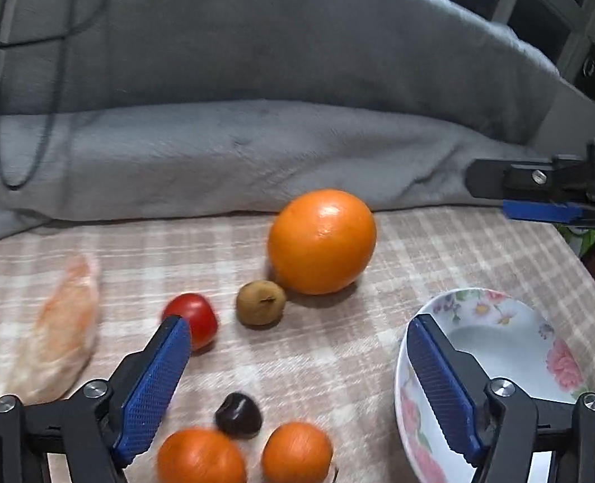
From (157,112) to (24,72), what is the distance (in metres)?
0.112

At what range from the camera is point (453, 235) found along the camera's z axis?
321mm

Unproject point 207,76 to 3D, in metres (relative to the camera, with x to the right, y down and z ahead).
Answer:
(-0.066, -0.121, 0.227)

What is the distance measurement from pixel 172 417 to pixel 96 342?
0.201 feet

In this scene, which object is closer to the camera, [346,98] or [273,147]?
[273,147]

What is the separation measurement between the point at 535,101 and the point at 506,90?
74 millimetres

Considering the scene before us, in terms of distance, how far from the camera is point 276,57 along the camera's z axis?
0.233 m

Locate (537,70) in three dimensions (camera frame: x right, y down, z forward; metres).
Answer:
(0.295, -0.207, 0.307)

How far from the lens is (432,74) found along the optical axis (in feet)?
0.933

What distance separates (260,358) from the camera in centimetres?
19.1

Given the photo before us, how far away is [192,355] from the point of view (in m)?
0.181

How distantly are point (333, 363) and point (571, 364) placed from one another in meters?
0.194

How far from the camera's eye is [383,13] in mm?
225

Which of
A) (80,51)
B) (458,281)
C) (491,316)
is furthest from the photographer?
(458,281)

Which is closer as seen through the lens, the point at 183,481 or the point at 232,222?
the point at 183,481

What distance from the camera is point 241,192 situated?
0.248 meters

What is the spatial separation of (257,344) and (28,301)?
0.149m

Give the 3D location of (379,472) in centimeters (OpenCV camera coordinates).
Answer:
(4.5, 12.8, 15.6)

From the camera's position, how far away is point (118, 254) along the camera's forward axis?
21.1cm

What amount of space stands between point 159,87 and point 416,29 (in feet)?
0.711

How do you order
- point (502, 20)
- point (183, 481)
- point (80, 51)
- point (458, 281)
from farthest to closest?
point (502, 20), point (458, 281), point (80, 51), point (183, 481)

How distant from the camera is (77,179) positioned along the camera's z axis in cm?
19.1

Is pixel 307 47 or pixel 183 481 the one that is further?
pixel 307 47
